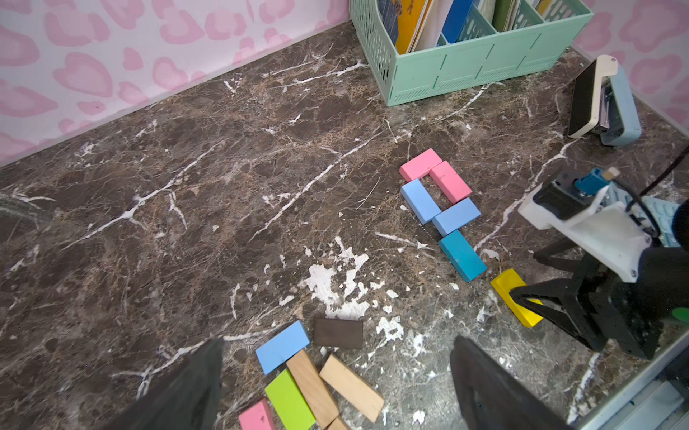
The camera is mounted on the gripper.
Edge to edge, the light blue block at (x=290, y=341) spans 29 mm.
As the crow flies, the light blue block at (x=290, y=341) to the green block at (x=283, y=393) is 50 mm.
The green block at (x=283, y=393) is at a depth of 273 mm.
